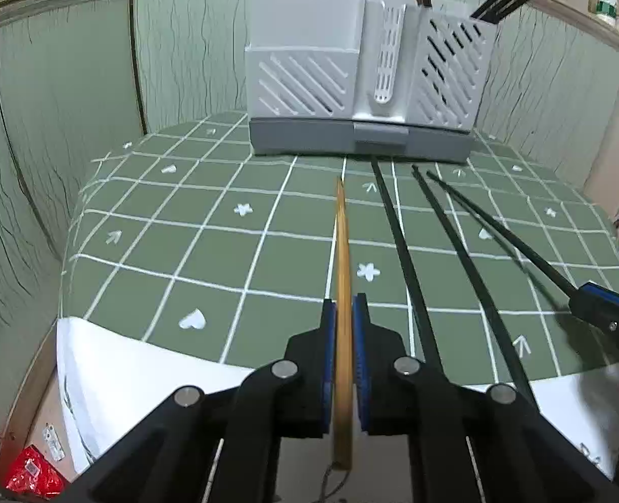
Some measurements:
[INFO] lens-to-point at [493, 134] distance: 62.4 centimeters.
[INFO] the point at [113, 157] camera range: 30.9 centimeters.
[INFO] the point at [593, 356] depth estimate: 13.3 centimeters.
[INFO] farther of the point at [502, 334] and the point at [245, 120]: The point at [245, 120].
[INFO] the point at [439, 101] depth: 26.5 centimeters.
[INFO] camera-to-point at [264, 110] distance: 27.6 centimeters.
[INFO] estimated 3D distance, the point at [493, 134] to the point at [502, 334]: 66.6 centimeters.
